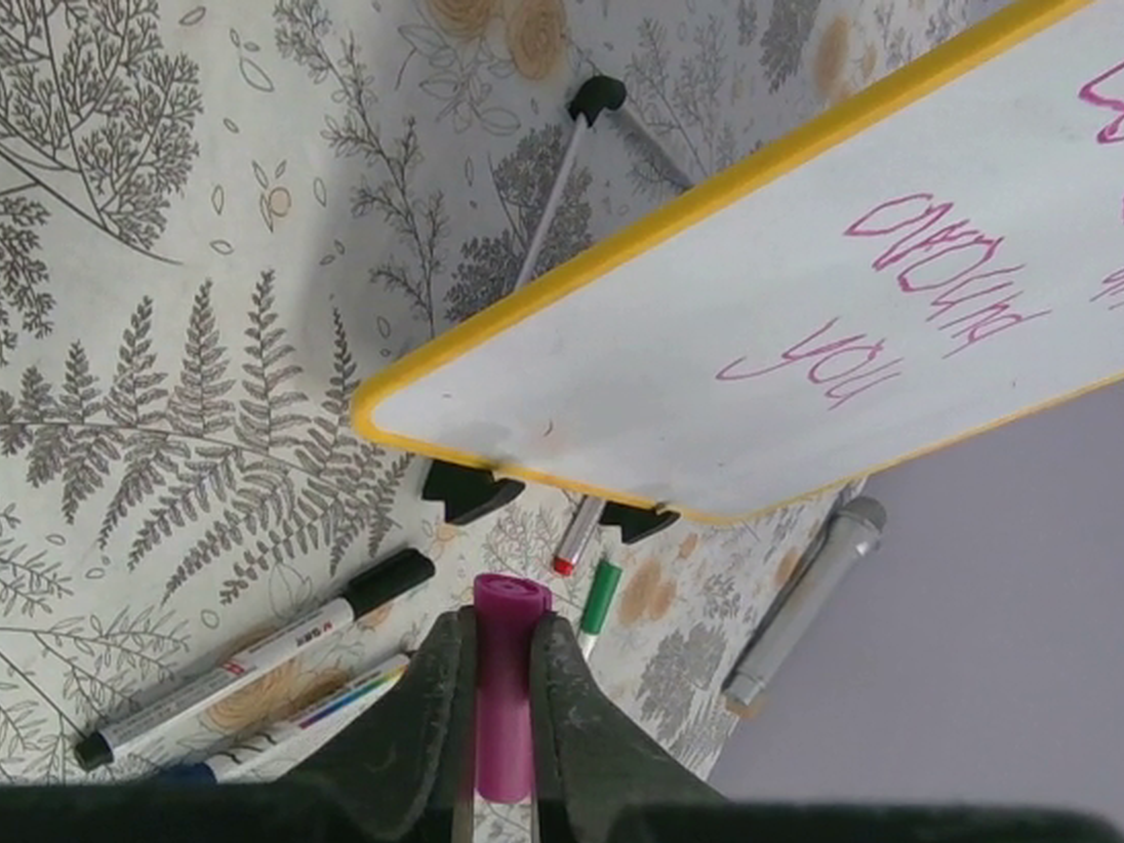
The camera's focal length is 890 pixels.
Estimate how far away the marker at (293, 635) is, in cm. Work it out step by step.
True size ≈ 13.7 cm
Opposite edges: (79, 760), (426, 558)
Apparent size = √((426 − 79)² + (760 − 558)²) = 402 px
Distance from the camera = focal length × true size / apparent size = 890 × 13.7 / 402 = 30.3 cm
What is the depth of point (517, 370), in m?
0.255
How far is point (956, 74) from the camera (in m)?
0.175
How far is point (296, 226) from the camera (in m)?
0.248
